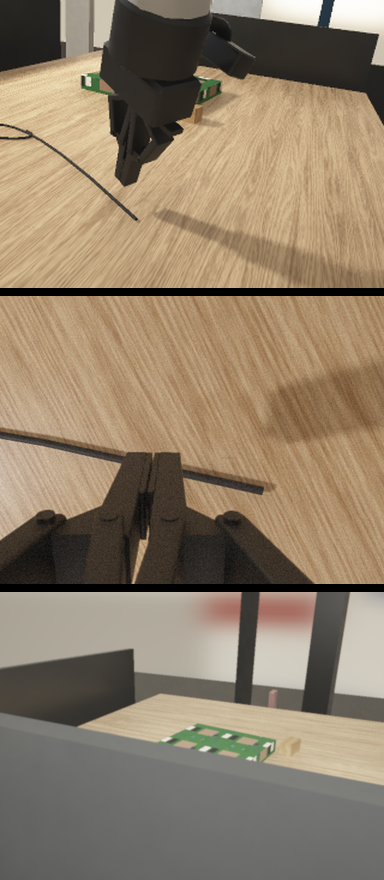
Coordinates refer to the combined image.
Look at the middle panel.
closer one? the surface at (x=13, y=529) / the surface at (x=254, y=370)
The surface at (x=254, y=370).

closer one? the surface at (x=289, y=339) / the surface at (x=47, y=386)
The surface at (x=289, y=339).

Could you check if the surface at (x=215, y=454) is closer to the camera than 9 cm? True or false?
False.

